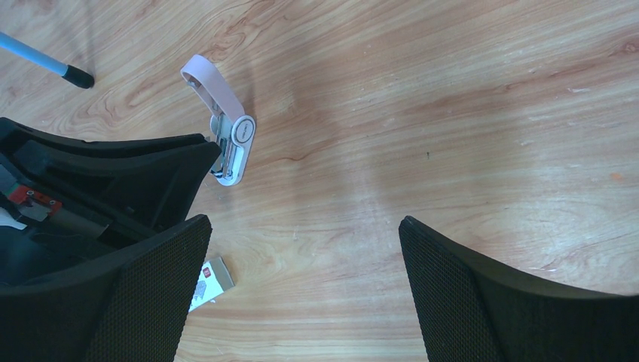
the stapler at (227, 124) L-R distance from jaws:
67 mm left
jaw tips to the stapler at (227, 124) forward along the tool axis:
121 mm
